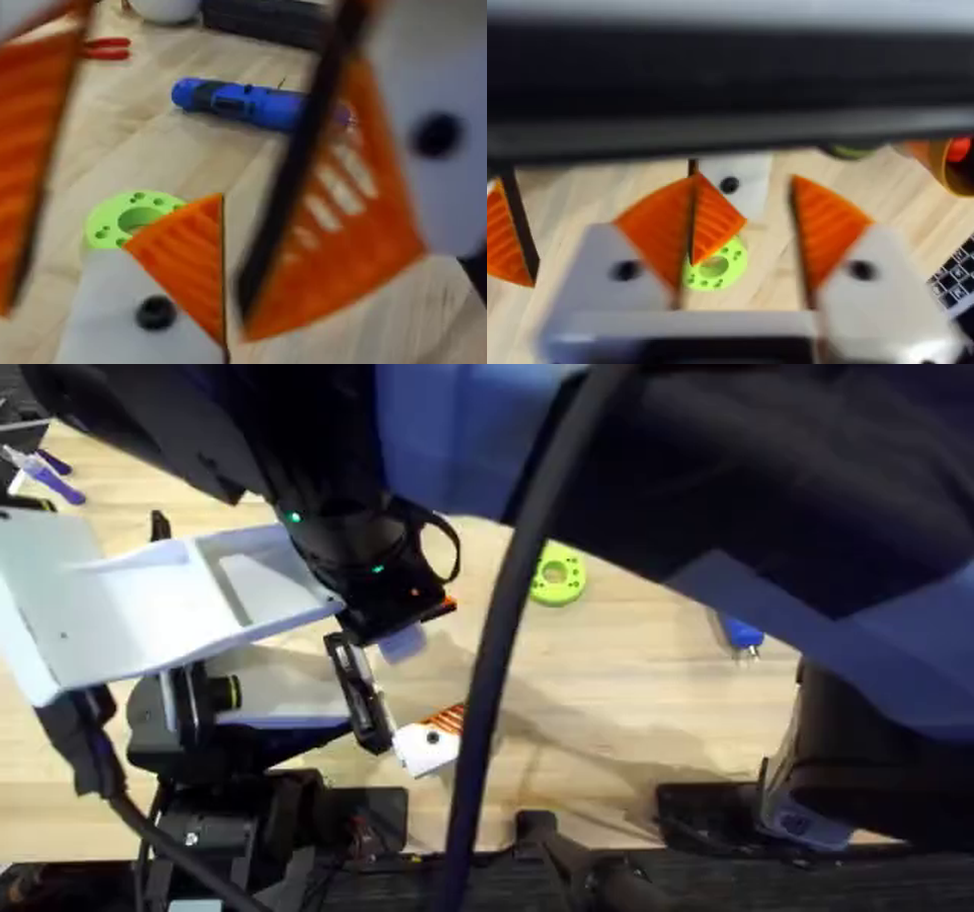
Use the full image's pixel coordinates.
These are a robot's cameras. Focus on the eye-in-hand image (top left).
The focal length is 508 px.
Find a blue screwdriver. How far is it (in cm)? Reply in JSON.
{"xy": [243, 100], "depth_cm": 56.8}
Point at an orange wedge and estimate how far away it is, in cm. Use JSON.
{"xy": [187, 257], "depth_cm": 18.4}
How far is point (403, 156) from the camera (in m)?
0.109
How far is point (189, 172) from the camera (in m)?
0.506
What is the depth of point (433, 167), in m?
0.109
